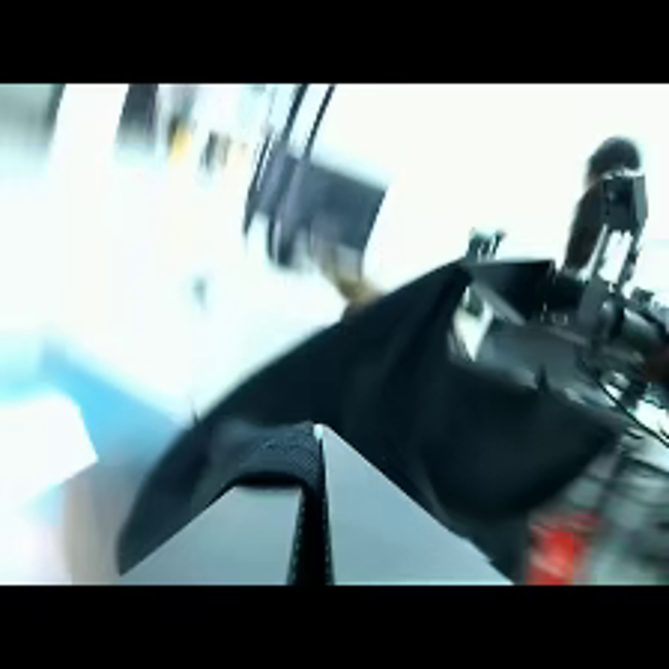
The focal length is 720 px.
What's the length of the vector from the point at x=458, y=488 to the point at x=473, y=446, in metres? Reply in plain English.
Straight-line distance, the point at x=458, y=488 to the point at x=473, y=446: 0.11 m.
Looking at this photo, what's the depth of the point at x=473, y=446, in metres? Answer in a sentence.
The z-distance from the camera to the point at x=473, y=446 is 1.61 m.
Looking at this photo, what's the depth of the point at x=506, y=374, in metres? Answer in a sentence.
As far as I can tell, the point at x=506, y=374 is 1.53 m from the camera.
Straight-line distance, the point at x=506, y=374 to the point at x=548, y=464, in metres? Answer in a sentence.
The point at x=506, y=374 and the point at x=548, y=464 are 0.26 m apart.
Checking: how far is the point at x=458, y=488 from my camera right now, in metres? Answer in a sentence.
The z-distance from the camera to the point at x=458, y=488 is 1.65 m.
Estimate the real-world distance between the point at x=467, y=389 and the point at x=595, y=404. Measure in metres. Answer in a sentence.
The distance separating the point at x=467, y=389 and the point at x=595, y=404 is roughly 0.29 m.
